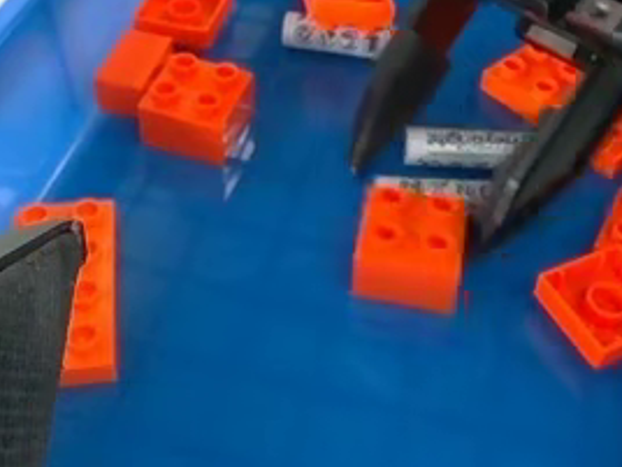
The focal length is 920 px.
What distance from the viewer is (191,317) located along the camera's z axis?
0.27 meters

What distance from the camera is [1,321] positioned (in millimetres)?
79

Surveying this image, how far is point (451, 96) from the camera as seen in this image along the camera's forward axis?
0.33 m

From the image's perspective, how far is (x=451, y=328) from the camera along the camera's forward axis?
266 mm

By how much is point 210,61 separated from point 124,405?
0.15 meters

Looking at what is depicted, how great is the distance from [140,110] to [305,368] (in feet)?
0.34

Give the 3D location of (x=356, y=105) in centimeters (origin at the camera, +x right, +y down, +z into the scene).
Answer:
(1.6, -4.6, 32.9)

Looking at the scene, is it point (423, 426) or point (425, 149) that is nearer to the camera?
point (423, 426)

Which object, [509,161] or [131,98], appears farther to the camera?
[131,98]

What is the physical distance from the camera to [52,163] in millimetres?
298

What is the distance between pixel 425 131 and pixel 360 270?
6.7 centimetres

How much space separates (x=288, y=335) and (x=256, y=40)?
5.40 inches

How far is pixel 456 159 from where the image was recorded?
307 millimetres

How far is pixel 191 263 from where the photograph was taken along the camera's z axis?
0.923 feet

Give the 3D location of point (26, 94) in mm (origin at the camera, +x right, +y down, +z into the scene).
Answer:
(-86, -42, 274)

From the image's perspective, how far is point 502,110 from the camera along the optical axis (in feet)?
1.08

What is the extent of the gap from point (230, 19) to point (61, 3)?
9.1 centimetres

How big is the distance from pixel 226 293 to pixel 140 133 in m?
0.07

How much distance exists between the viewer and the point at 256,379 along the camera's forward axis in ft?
0.84

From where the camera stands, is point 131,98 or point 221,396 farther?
point 131,98

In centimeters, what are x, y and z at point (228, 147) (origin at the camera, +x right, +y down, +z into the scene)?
(-2.8, -2.9, 30.7)
